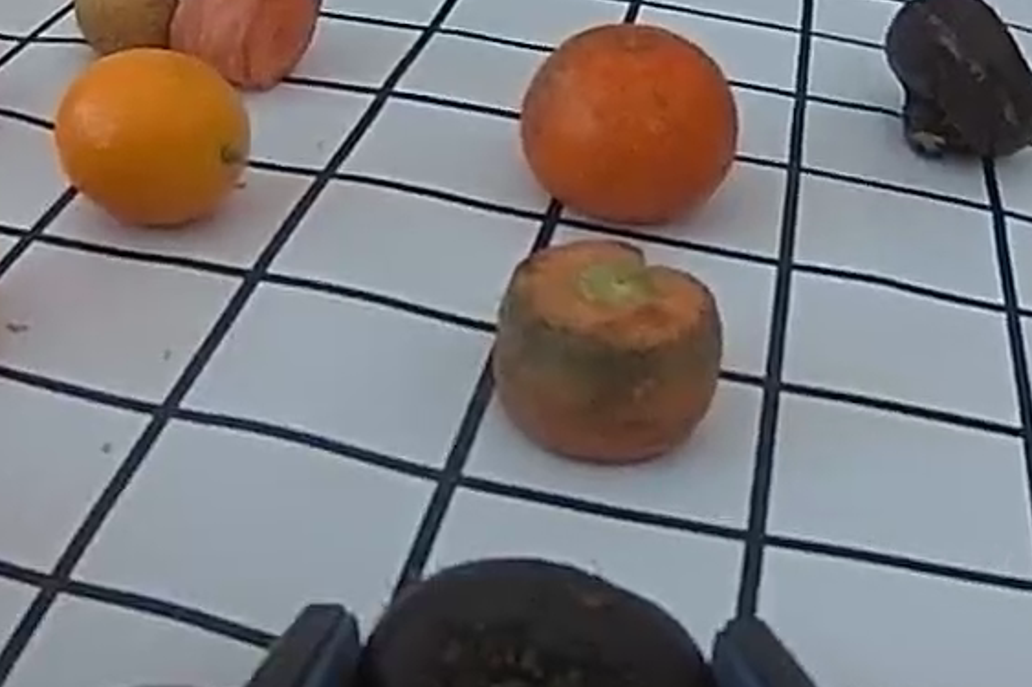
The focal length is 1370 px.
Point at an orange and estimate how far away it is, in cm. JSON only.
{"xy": [151, 129], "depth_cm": 23.9}
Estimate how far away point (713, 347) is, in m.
0.211
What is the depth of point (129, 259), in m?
0.245
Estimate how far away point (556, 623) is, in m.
0.133
